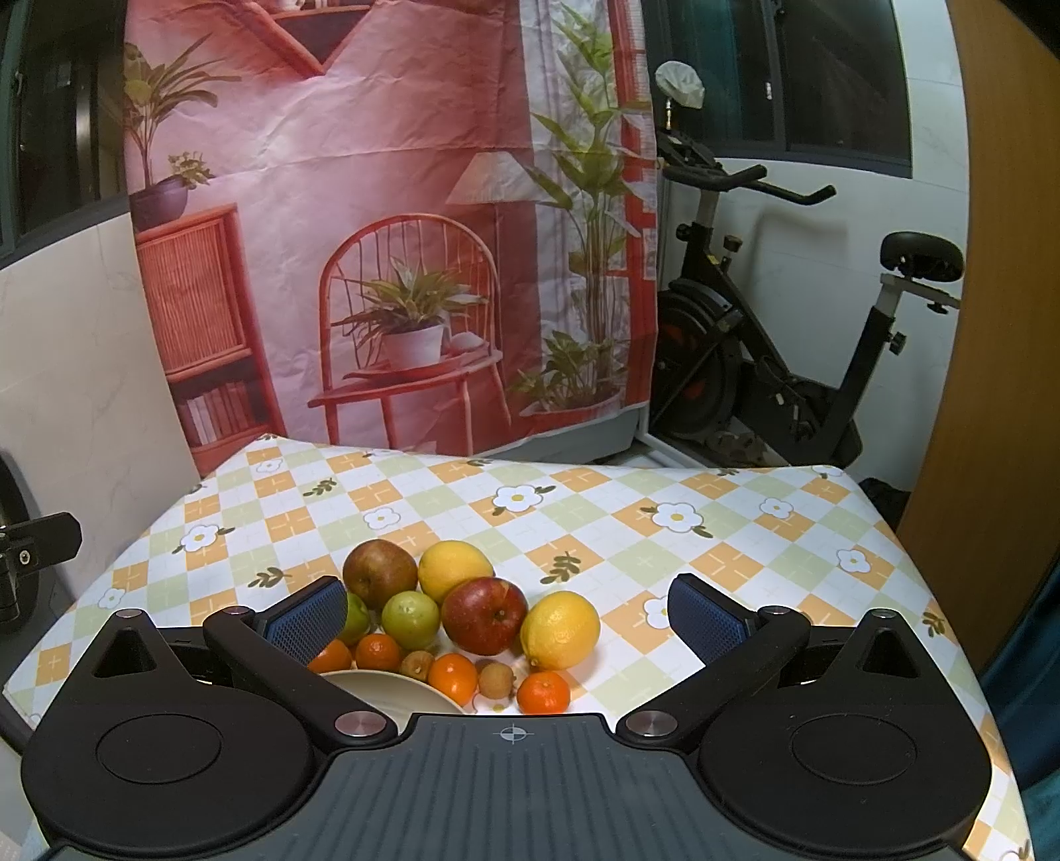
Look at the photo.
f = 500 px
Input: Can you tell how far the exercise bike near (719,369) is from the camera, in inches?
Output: 51.1 inches
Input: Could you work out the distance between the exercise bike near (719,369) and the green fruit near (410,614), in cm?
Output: 121.3 centimeters
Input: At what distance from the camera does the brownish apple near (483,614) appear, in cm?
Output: 35.0 centimeters
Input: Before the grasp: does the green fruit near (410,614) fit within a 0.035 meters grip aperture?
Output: no
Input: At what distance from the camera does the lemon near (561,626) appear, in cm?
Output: 33.4 centimeters
